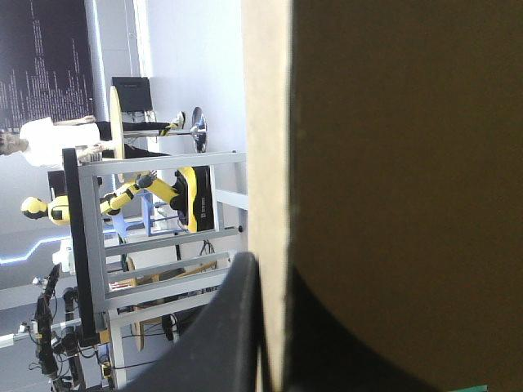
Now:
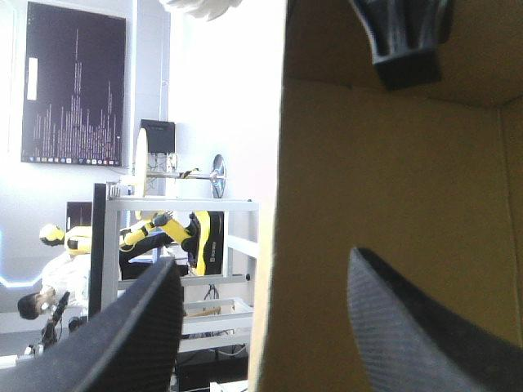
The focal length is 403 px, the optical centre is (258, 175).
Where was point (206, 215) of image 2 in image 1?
[191, 171]
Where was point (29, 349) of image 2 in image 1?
[22, 327]
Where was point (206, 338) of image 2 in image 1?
[206, 293]
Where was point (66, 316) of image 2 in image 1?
[60, 288]
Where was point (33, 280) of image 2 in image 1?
[26, 253]
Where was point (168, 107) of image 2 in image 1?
[139, 61]
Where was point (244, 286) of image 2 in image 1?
[238, 238]
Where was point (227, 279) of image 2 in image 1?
[220, 233]
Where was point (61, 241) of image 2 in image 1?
[45, 212]
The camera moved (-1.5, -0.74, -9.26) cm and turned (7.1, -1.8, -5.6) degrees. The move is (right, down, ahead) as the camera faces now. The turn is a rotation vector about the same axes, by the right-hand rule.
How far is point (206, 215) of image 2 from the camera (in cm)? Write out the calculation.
Match in image 1: (191, 171)
Lens distortion: small
Corrected for the turn = (191, 171) rotated by (-7.1, 1.8, 5.6) degrees = (202, 215)
Disparity in x = 202 − 206 = -4 px, too small to triangulate
Depth ≈ 335.8 cm
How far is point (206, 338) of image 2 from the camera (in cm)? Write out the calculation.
Match in image 1: (206, 293)
Lens distortion: small
Corrected for the turn = (206, 293) rotated by (-7.1, 1.8, 5.6) degrees = (203, 343)
Disparity in y = 343 − 338 = 5 px, too small to triangulate
Depth ≈ 196.9 cm
